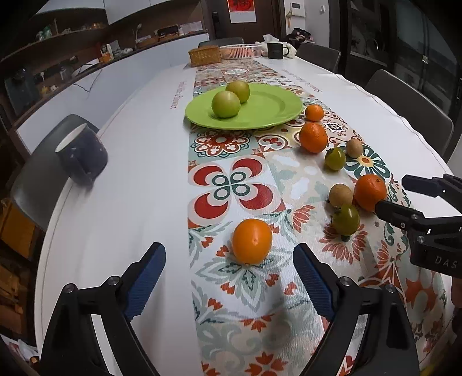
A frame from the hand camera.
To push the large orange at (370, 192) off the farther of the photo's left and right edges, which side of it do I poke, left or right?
right
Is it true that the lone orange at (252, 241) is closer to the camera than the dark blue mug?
yes
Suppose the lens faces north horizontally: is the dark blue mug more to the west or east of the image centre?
west
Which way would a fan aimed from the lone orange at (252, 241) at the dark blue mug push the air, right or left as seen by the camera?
left
